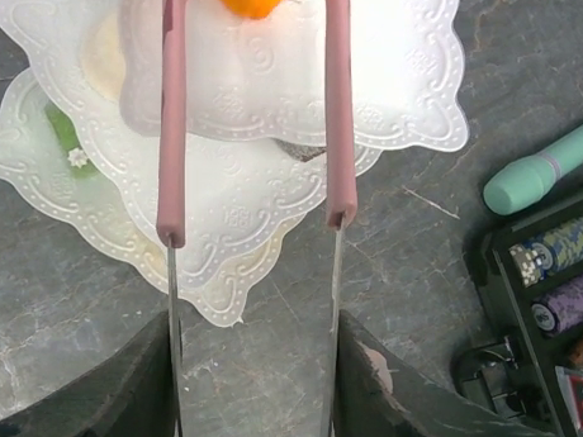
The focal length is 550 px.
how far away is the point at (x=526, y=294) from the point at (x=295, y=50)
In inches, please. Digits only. 14.9
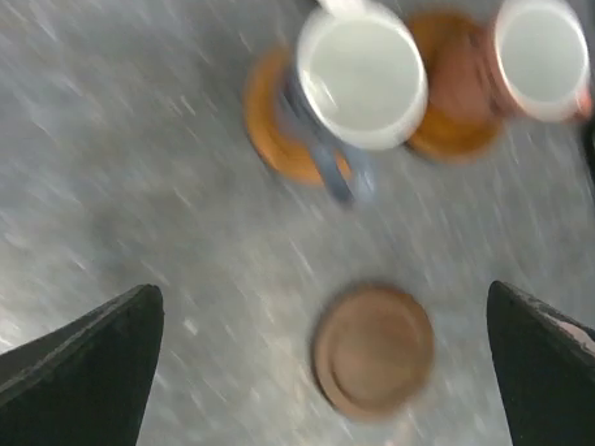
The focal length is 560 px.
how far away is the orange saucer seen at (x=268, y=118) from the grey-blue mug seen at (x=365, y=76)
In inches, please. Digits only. 3.2
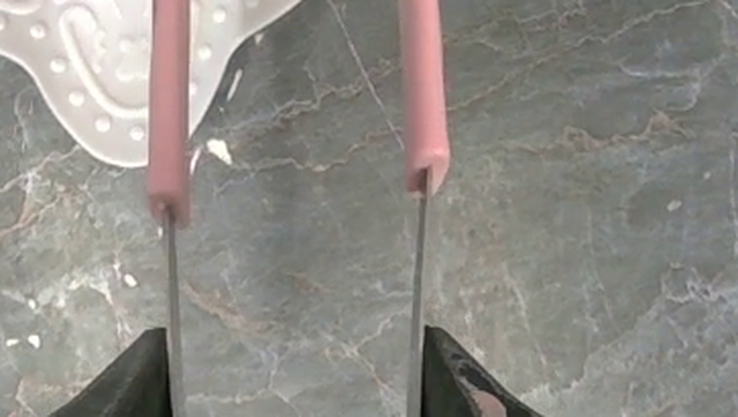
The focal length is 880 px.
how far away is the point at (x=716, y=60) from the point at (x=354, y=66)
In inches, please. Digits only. 3.7
